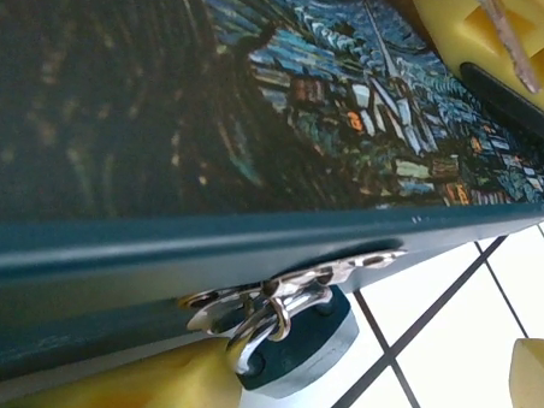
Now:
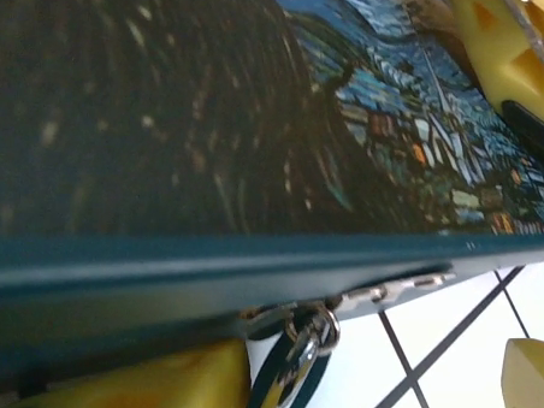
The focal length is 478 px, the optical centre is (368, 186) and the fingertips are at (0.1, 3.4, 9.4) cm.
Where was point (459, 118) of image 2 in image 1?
[408, 83]
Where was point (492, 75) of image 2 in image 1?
[447, 35]
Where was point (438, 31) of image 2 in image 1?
out of view
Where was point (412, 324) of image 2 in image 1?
[389, 300]
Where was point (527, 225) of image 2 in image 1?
[487, 195]
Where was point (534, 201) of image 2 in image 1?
[497, 170]
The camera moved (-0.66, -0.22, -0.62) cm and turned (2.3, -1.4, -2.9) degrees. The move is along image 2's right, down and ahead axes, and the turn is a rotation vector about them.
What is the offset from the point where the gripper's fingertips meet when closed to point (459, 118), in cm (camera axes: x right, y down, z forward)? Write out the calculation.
In image 1: (408, 83)
Lens distortion: small
Without the rotation = (408, 83) rotated by (-2.3, 1.4, 2.9) degrees = (424, 105)
Shift in x = 424 − 459 = -35 px
Pixels from centre = 424 − 368 = 56 px
Depth = (focal length × move right − pixels from centre × move ahead) ÷ shift = (478 × (-0.66) − 56 × (-0.62)) ÷ (-35) = (-315.48 − (-34.72)) ÷ (-35) = -280.76 ÷ (-35) = 8.0 cm
Right of the camera = (x − centre x) × depth ÷ focal length = (459 − 368) × 8.0 ÷ 478 = 1.5 cm
Down from the camera = (y − centre y) × depth ÷ focal length = (118 − 186) × 8.0 ÷ 478 = -1.1 cm
Offset = (right, down, depth) − fingertips = (1.5, -1.1, 8.0) − (0.1, 3.4, 9.4) = (1.4, -4.5, -1.4) cm
Would closing now pinch that exact spot? no
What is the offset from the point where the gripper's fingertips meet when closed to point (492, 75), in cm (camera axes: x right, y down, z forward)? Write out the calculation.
In image 1: (447, 35)
Lens distortion: small
Without the rotation = (447, 35) rotated by (-2.3, 1.4, 2.9) degrees = (465, 60)
Shift in x = 465 − 492 = -27 px
Pixels from centre = 465 − 368 = 97 px
Depth = (focal length × move right − pixels from centre × move ahead) ÷ shift = (478 × (-0.66) − 97 × (-0.62)) ÷ (-27) = (-315.48 − (-60.14)) ÷ (-27) = -255.34 ÷ (-27) = 9.5 cm
Right of the camera = (x − centre x) × depth ÷ focal length = (492 − 368) × 9.5 ÷ 478 = 2.5 cm
Down from the camera = (y − centre y) × depth ÷ focal length = (75 − 186) × 9.5 ÷ 478 = -2.2 cm
Offset = (right, down, depth) − fingertips = (2.5, -2.2, 9.5) − (0.1, 3.4, 9.4) = (2.4, -5.6, 0.1) cm
Would closing now pinch that exact spot? no
